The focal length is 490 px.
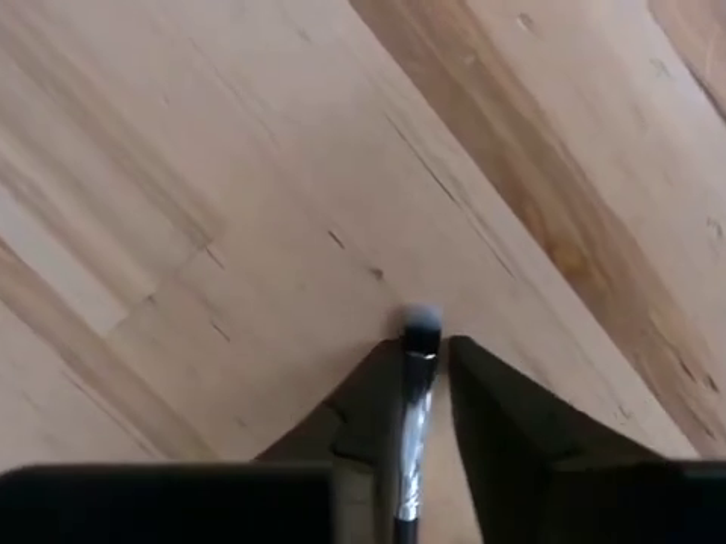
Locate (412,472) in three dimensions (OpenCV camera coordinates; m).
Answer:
(0.009, 0.038, 0.091)

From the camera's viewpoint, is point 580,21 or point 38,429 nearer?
point 580,21

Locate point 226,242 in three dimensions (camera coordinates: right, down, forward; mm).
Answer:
(-23, -5, 85)

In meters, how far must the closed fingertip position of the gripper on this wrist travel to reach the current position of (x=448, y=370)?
0.014

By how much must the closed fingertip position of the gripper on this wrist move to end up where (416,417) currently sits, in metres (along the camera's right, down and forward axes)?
(-0.006, 0.008, -0.020)

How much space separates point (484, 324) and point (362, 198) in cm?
3.1

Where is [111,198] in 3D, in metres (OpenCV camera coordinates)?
(-0.043, -0.012, 0.084)

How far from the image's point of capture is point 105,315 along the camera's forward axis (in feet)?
0.296

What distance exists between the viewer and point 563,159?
0.258 ft

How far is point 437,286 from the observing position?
86 mm

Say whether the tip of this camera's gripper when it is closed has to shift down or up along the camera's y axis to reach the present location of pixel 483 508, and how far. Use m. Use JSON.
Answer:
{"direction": "down", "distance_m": 0.021}

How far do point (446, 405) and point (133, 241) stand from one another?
0.063 meters

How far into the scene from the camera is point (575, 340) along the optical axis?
8.7 cm

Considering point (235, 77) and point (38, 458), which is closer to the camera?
point (235, 77)

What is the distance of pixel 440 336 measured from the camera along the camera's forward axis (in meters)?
0.089

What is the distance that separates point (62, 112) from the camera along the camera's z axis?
81 mm

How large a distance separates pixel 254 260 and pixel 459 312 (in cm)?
3.7

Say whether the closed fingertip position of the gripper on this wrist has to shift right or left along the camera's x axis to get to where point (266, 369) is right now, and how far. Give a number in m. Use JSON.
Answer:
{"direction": "left", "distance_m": 0.033}

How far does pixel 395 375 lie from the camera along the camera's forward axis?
0.277 ft

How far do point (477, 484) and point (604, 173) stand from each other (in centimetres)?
5.7

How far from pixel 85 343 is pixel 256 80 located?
57 millimetres

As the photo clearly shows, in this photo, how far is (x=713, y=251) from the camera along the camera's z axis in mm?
81

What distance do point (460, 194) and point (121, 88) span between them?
57 millimetres

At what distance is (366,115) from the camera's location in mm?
79
